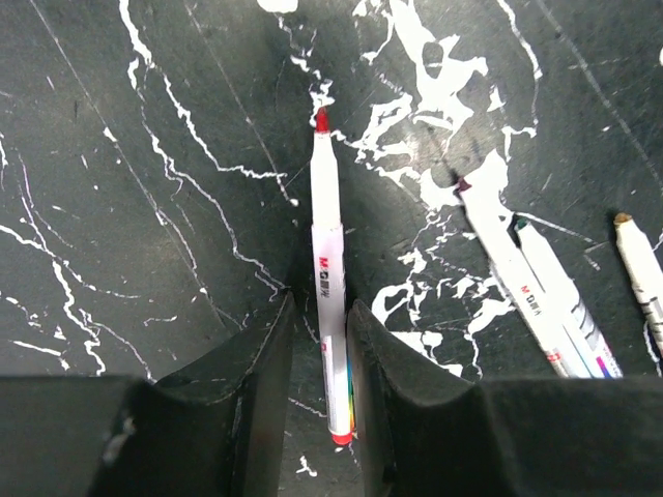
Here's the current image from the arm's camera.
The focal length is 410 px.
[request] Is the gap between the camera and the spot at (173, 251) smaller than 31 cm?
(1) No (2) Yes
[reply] (2) Yes
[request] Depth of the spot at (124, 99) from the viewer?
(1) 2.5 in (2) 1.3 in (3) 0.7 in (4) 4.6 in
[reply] (4) 4.6 in
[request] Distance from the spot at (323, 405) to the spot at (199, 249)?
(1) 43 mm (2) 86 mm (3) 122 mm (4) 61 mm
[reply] (2) 86 mm
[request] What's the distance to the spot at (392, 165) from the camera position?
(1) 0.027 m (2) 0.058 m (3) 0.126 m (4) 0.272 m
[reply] (3) 0.126 m
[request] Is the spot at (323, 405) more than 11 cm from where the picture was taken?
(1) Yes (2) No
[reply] (1) Yes
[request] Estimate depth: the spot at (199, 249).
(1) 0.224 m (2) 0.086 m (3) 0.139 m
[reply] (3) 0.139 m
